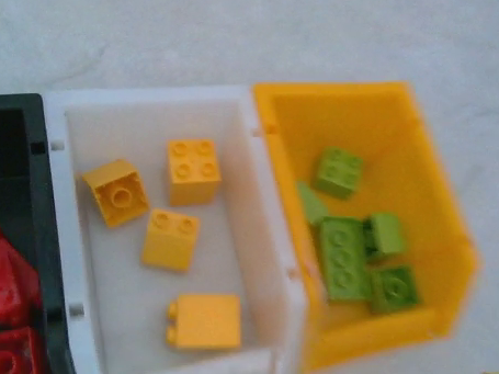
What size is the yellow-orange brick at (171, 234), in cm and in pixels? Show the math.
True size: about 3.8 cm
Opposite edges: (164, 267), (177, 212)
Size in the image = sqrt((177 - 164)^2 + (267 - 212)^2) = 57 px
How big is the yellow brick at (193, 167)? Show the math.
True size: about 4.6 cm
Opposite edges: (193, 139), (195, 204)
Size in the image = sqrt((195 - 193)^2 + (204 - 139)^2) = 65 px
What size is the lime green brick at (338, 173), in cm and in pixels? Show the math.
True size: about 3.4 cm
Opposite edges: (318, 165), (359, 181)
Size in the image = sqrt((359 - 318)^2 + (181 - 165)^2) = 44 px
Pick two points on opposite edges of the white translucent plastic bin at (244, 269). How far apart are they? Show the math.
True size: about 11.8 cm
Opposite edges: (62, 261), (289, 237)
Size in the image = sqrt((289 - 62)^2 + (261 - 237)^2) = 228 px
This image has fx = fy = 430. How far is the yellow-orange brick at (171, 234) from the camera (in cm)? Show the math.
Distance from the camera = focal length * true size / size in the image = 430 * 3.8 / 57 = 28.7 cm
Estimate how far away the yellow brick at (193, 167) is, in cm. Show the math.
Distance from the camera = focal length * true size / size in the image = 430 * 4.6 / 65 = 30.4 cm
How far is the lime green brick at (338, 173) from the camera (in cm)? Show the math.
Distance from the camera = focal length * true size / size in the image = 430 * 3.4 / 44 = 33.2 cm
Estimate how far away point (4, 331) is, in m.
0.224
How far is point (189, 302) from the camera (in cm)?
26.1
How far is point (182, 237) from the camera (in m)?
0.275
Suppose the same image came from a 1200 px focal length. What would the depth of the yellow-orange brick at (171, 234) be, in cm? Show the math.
Distance from the camera = focal length * true size / size in the image = 1200 * 3.8 / 57 = 80.0 cm
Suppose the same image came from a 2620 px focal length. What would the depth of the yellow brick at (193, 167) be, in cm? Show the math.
Distance from the camera = focal length * true size / size in the image = 2620 * 4.6 / 65 = 185.4 cm
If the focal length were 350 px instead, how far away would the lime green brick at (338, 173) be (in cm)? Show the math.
Distance from the camera = focal length * true size / size in the image = 350 * 3.4 / 44 = 27.0 cm
